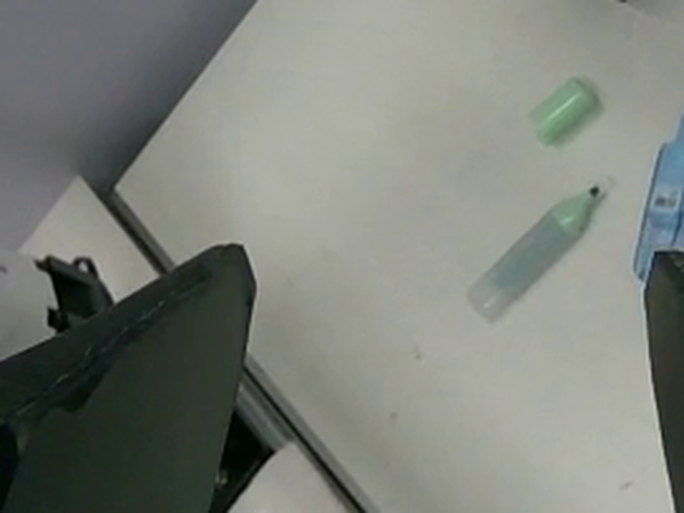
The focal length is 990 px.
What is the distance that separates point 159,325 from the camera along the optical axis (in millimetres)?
116

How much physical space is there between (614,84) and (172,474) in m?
0.53

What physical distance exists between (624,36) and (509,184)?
0.12 metres

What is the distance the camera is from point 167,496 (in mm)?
122

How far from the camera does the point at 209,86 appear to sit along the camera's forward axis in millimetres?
885

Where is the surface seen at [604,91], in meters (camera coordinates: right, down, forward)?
(0.166, -0.104, 0.605)

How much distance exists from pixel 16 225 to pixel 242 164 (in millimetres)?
249

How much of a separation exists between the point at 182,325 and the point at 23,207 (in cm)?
84.9

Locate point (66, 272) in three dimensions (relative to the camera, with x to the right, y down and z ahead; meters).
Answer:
(-0.171, 0.008, 0.655)

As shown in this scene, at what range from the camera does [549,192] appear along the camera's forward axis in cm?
60.3

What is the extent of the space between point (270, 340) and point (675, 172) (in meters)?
0.31

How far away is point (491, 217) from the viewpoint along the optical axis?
625 millimetres

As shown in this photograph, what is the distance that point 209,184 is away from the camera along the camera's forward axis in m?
0.83

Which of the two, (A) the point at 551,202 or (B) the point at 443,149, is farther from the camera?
(B) the point at 443,149

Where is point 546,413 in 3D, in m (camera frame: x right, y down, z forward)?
(0.114, 0.087, 0.551)

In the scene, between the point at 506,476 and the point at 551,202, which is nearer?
the point at 506,476

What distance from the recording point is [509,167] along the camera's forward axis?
0.63 m

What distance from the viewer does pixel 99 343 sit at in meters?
0.11

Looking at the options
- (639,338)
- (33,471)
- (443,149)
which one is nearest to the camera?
(33,471)

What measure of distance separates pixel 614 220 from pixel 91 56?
0.52 meters

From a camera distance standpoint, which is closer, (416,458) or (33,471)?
(33,471)

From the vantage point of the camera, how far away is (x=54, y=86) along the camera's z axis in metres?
0.89

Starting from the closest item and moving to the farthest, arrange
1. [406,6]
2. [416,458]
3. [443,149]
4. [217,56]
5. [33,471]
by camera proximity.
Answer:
[33,471], [416,458], [443,149], [406,6], [217,56]
